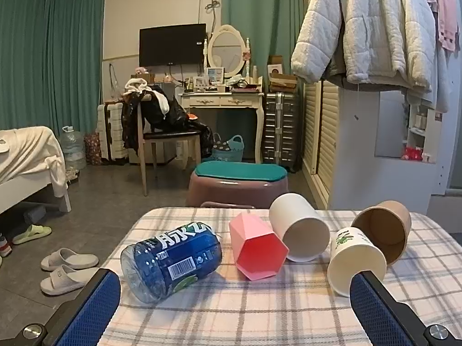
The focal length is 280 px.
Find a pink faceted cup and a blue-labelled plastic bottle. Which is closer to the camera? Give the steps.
Pink faceted cup: at (256, 252), depth ≈ 33.9 cm
Blue-labelled plastic bottle: at (172, 261), depth ≈ 29.8 cm
Depths: 29.8 < 33.9
Closer to the camera: blue-labelled plastic bottle
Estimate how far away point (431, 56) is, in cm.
86.7
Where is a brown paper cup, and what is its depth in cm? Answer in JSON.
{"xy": [384, 229], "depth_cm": 36.5}
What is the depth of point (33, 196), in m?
1.67
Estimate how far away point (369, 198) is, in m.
1.36
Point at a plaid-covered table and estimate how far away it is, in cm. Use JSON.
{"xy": [245, 337], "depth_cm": 26.0}
